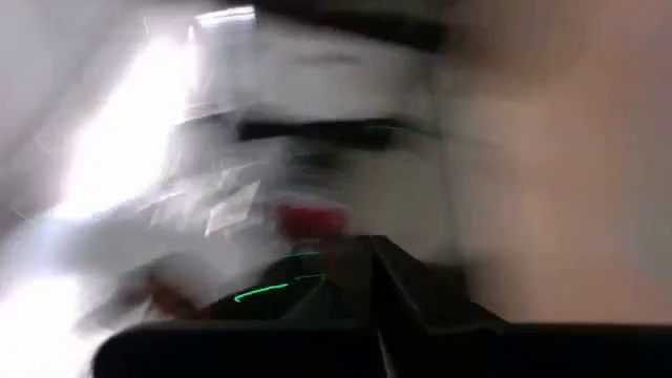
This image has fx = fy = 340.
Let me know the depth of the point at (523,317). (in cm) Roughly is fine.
31 centimetres
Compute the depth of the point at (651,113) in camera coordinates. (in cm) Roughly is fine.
23 centimetres
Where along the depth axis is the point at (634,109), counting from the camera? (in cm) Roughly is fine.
24 centimetres
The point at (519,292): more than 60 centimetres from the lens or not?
No
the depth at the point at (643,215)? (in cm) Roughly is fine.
22 centimetres
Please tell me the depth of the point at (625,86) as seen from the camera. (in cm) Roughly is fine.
25 centimetres
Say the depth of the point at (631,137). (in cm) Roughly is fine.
24 centimetres
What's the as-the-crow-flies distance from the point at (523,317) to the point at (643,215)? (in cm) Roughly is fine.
14 centimetres
